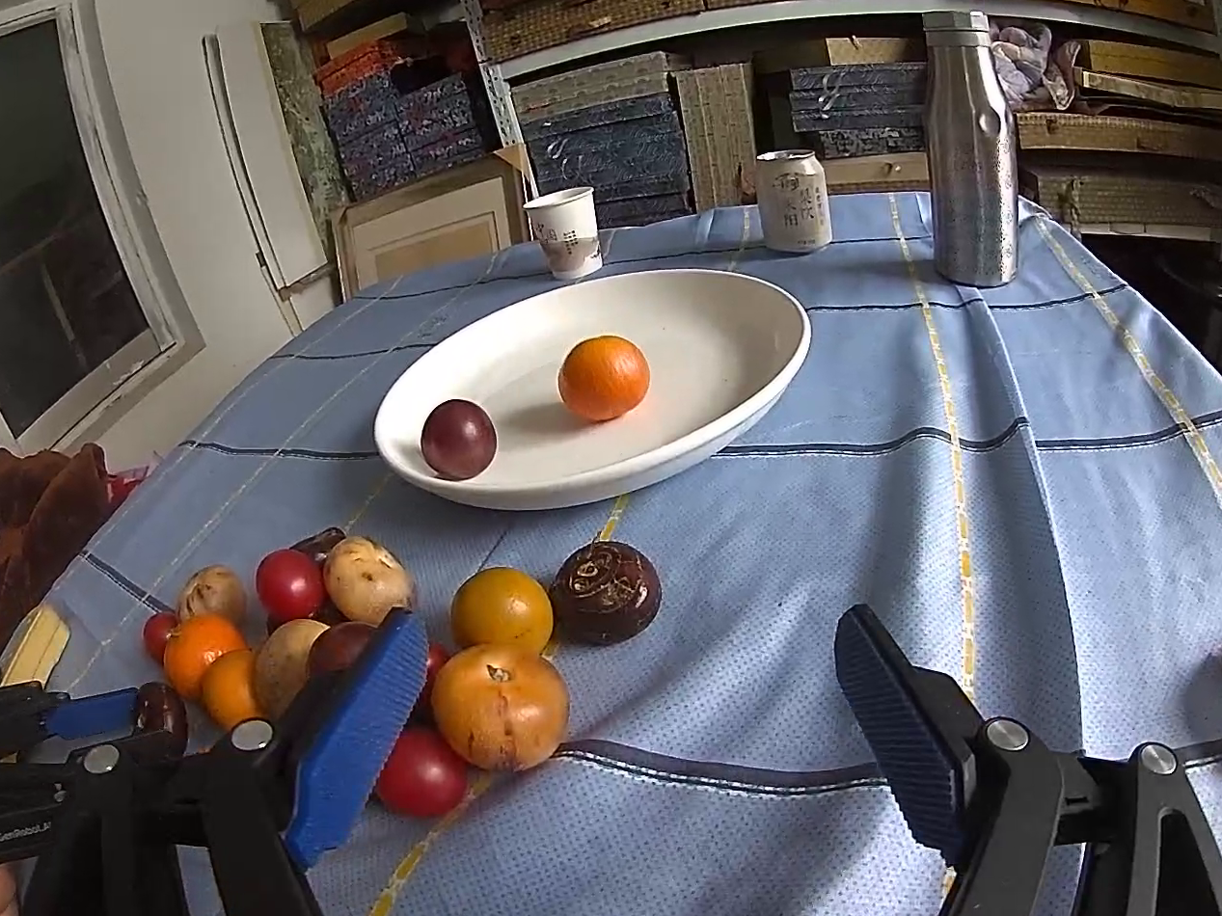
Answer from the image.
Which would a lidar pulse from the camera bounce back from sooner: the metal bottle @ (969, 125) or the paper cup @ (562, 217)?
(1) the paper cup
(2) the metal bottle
2
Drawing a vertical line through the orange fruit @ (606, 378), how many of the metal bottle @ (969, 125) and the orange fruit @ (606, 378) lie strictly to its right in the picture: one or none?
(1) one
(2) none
1
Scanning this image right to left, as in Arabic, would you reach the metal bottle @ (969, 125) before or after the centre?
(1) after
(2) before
2
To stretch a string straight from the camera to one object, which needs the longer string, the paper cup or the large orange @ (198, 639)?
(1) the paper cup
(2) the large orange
1
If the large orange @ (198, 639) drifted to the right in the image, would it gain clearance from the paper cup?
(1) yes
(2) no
2
